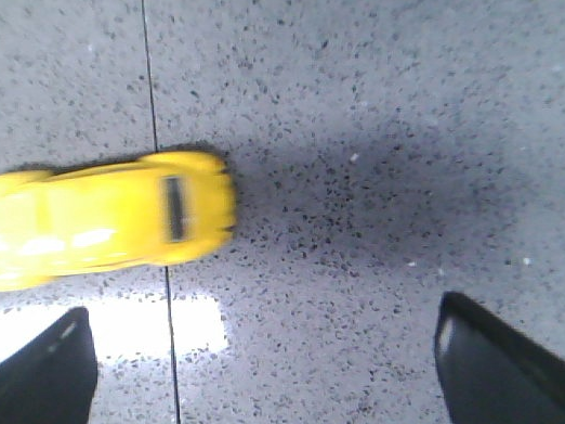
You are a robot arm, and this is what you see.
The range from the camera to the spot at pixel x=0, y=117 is 23 cm.
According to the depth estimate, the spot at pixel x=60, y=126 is 23 cm from the camera.
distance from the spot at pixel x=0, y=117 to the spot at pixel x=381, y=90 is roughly 17 cm
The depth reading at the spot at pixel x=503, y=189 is 25 cm.
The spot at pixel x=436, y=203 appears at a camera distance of 25 cm.
